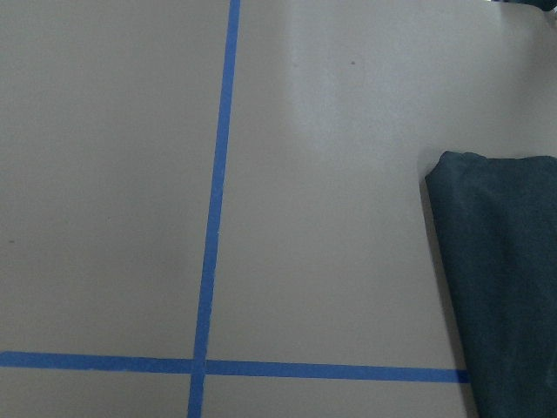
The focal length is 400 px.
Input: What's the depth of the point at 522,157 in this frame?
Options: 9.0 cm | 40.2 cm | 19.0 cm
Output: 40.2 cm
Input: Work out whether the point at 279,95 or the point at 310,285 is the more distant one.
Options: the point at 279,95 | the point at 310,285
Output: the point at 279,95
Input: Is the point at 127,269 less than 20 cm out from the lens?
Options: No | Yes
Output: No
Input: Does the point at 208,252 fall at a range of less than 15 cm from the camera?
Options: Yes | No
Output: No
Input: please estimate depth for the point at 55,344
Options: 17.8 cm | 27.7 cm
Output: 27.7 cm
